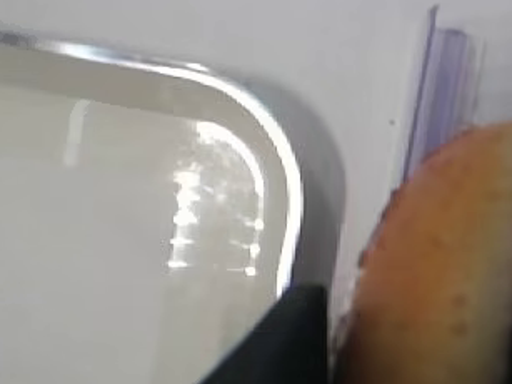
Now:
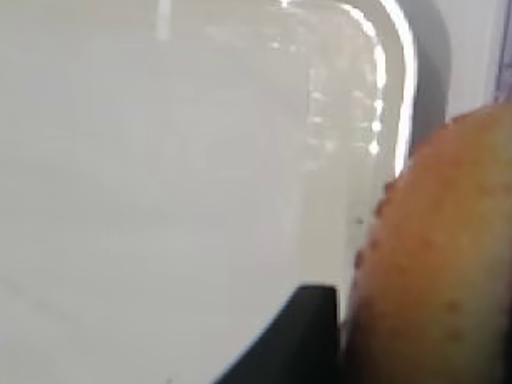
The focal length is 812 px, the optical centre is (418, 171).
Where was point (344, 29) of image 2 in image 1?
[222, 158]
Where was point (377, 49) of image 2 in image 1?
[258, 179]
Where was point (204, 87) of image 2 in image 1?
[45, 216]
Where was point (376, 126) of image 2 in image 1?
[255, 268]
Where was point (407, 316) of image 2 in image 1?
moved
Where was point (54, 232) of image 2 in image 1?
out of view
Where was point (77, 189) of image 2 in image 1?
out of view
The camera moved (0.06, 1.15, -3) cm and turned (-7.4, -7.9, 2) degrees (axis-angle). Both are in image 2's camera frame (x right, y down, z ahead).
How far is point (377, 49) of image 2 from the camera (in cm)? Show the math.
In image 1: (258, 179)
Lens distortion: small
With the camera's turn undone = (258, 179) rotated by (7.4, 7.9, -2) degrees = (370, 78)
Disparity in y = 78 - 49 = 29 px
Pixels from centre = 78 - 171 = -93 px
Depth = (focal length · move down - pixels from centre · move ahead) / disparity = (812 · 1.15 - (-93) · (-3)) / 29 = (933.8 - 279) / 29 = 654.8 / 29 = 22.6 cm
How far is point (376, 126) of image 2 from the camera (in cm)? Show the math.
In image 1: (255, 268)
Lens distortion: small
With the camera's turn undone = (255, 268) rotated by (7.4, 7.9, -2) degrees = (371, 165)
Disparity in y = 165 - 126 = 39 px
Pixels from centre = 165 - 171 = -6 px
Depth = (focal length · move down - pixels from centre · move ahead) / disparity = (812 · 1.15 - (-6) · (-3)) / 39 = (933.8 - 18) / 39 = 915.8 / 39 = 23.5 cm
